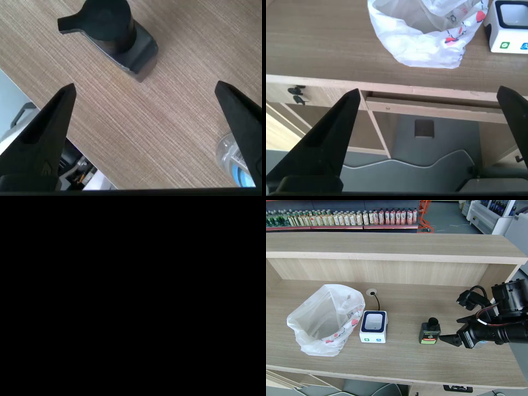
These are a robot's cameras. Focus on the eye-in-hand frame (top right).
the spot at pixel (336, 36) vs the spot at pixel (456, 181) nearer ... The spot at pixel (336, 36).
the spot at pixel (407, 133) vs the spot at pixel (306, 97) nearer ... The spot at pixel (306, 97).
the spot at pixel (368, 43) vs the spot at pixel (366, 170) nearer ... The spot at pixel (368, 43).
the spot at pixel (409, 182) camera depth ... 91.2 centimetres.
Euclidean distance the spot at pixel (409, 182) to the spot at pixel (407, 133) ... 26.6 centimetres.
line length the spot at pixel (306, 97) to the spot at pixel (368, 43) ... 21.8 centimetres.
